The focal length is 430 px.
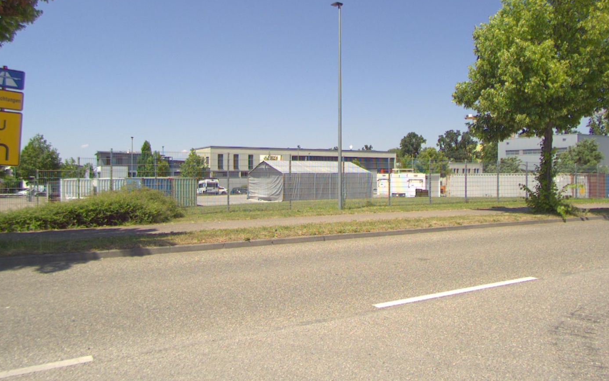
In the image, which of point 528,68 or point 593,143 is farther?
point 593,143

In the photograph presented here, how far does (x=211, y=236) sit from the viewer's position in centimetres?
808

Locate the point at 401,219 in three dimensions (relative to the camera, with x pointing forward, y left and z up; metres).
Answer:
(11.01, -2.41, -0.70)

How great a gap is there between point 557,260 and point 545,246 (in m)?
1.51

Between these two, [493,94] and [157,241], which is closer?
[157,241]

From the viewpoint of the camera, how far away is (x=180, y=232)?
8315 mm

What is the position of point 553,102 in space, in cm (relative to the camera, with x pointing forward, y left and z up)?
(1468, -825, 284)

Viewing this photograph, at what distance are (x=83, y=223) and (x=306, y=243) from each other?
20.4 ft

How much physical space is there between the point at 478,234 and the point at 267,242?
198 inches

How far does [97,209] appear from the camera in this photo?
1098 cm

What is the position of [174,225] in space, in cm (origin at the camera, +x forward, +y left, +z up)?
(1048, 320, -82)

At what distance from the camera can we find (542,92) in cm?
1361

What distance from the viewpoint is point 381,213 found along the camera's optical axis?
13953 millimetres

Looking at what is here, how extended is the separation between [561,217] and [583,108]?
474 centimetres

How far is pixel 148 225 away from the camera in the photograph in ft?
34.6

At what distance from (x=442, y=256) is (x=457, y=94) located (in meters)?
10.3

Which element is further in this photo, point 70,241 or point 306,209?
point 306,209

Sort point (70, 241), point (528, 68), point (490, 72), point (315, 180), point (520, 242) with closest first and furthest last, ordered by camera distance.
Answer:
point (70, 241), point (520, 242), point (528, 68), point (490, 72), point (315, 180)

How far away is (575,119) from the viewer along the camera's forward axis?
16.2 m

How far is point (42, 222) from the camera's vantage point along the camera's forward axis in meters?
10.3

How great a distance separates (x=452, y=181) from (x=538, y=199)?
98.6ft

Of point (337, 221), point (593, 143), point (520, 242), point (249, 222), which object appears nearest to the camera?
point (520, 242)

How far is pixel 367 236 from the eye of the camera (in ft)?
31.0
